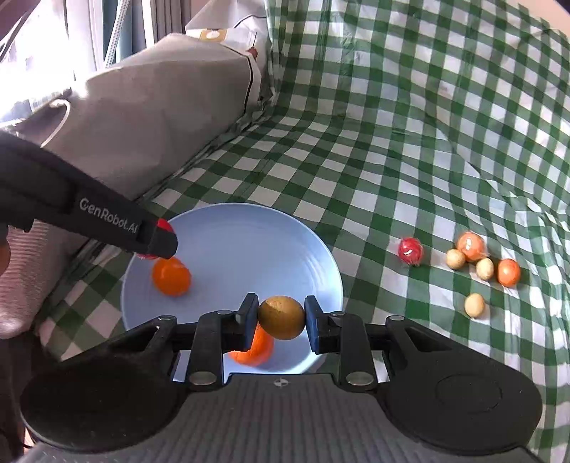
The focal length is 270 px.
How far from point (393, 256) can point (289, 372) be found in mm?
177

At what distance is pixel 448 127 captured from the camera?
1.301 feet

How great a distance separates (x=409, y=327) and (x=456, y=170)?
0.43 metres

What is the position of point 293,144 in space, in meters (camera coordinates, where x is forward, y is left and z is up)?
(0.421, -0.015, 0.158)

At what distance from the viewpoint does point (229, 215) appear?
0.28 meters

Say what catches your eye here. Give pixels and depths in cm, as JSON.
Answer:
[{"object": "blue plate", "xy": [320, 256], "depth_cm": 24.9}, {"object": "grey bag", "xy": [153, 106], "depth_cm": 26.4}, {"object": "brown fruit", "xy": [281, 316], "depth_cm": 11.8}, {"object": "green checked cloth", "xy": [392, 124], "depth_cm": 43.3}]

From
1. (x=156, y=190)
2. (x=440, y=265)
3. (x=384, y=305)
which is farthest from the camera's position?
(x=156, y=190)

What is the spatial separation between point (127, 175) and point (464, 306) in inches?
15.78

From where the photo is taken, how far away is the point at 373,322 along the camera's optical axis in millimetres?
227

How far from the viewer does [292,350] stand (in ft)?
0.65

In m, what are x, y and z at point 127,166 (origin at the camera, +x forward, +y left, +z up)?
(0.252, 0.174, 0.081)

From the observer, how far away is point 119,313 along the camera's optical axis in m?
0.21

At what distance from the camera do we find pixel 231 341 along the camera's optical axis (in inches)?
3.59

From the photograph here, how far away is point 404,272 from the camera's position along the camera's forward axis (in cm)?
27.1

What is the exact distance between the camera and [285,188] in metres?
0.34

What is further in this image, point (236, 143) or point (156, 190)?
point (236, 143)

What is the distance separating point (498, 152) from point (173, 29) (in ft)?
3.18

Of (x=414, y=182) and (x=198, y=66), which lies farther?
(x=414, y=182)
